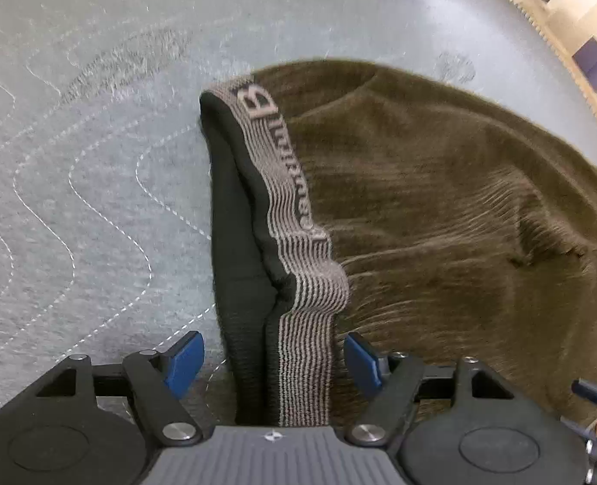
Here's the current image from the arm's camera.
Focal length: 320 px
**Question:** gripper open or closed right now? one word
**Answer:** Open

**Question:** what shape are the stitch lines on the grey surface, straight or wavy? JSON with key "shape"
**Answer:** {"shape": "wavy"}

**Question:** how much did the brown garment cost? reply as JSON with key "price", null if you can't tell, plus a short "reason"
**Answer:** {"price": null, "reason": "can't tell the price from a photo"}

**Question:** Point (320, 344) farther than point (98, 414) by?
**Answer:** about 11.1 centimeters

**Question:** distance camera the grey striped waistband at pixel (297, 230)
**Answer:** about 18.8 centimeters

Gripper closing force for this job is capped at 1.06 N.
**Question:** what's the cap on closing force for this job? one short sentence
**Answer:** The closing force is capped at 1.06 N.

